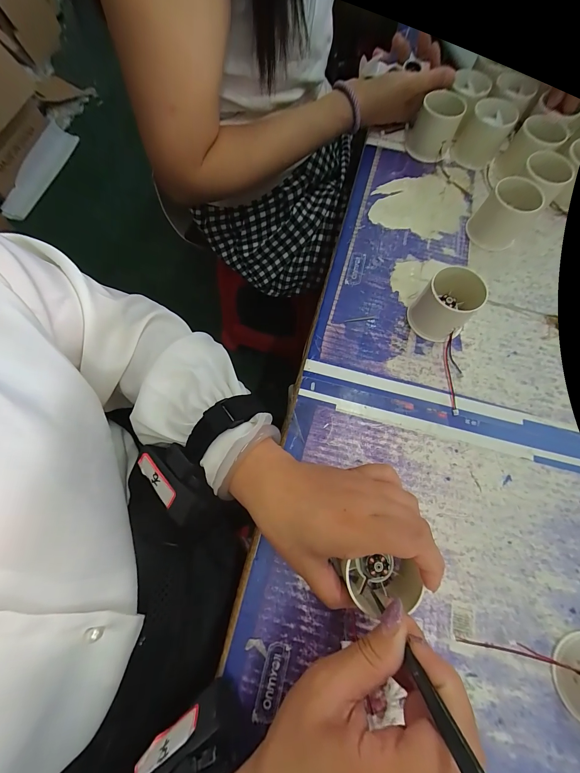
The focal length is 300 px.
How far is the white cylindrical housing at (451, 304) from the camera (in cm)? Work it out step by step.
Edge pixels: (474, 272), (419, 336)
Real size ~ 8.3 cm
Apparent size = sqrt((474 - 419)**2 + (336 - 272)**2) = 84 px
Distance from the camera = focal length * real size / apparent size = 300 * 8.3 / 84 = 29.6 cm
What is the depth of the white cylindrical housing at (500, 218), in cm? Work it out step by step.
Edge pixels: (532, 181), (479, 247)
Real size ~ 9.4 cm
Apparent size = sqrt((532 - 479)**2 + (247 - 181)**2) = 85 px
Distance from the camera = focal length * real size / apparent size = 300 * 9.4 / 85 = 33.2 cm
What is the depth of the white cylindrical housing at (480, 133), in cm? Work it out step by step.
Edge pixels: (504, 99), (465, 167)
Real size ~ 9.9 cm
Apparent size = sqrt((504 - 465)**2 + (167 - 99)**2) = 78 px
Distance from the camera = focal length * real size / apparent size = 300 * 9.9 / 78 = 38.1 cm
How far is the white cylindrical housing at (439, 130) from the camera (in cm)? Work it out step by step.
Edge pixels: (454, 92), (416, 160)
Real size ~ 9.8 cm
Apparent size = sqrt((454 - 416)**2 + (160 - 92)**2) = 78 px
Distance from the camera = focal length * real size / apparent size = 300 * 9.8 / 78 = 37.7 cm
